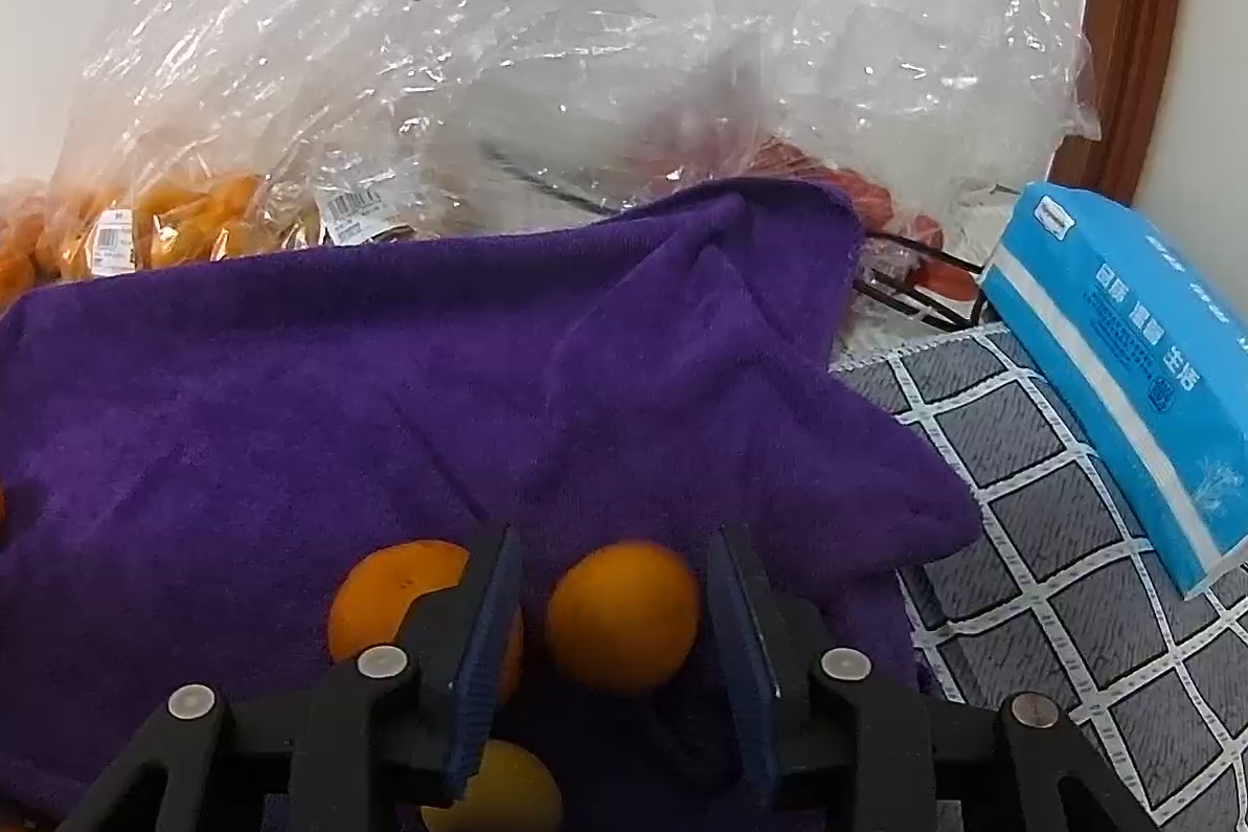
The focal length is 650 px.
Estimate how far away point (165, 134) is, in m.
0.26
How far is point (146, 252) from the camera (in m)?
0.26
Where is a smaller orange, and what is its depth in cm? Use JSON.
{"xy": [621, 622], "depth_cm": 12.0}
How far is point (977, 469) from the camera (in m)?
0.18
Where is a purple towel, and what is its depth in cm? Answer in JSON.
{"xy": [197, 442], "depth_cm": 19.3}
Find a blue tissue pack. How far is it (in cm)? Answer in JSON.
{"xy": [1156, 404], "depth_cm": 15.1}
